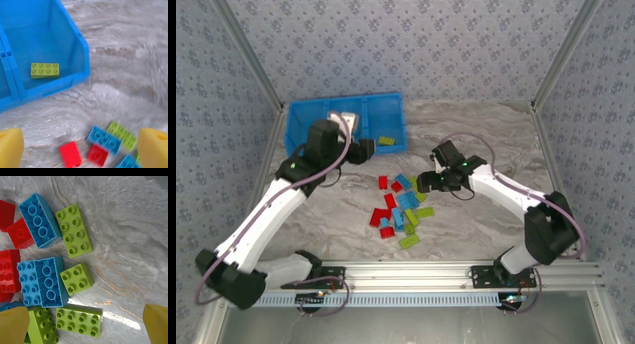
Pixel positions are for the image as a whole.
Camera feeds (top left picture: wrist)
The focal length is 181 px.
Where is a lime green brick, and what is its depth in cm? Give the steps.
Pixel: (44, 70)
Edges: (31, 70), (59, 70)
Apparent size = 59 - 31 = 28 px
Actual size ≈ 6.4 cm
Distance = focal length * actual size / apparent size = 181 * 6.4 / 28 = 41.4 cm
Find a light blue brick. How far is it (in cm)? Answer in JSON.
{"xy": [104, 139], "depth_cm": 36.0}
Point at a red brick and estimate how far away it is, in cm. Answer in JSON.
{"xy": [70, 154], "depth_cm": 32.2}
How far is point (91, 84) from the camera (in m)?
0.44
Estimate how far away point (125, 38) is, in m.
0.55
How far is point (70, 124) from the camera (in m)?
0.38
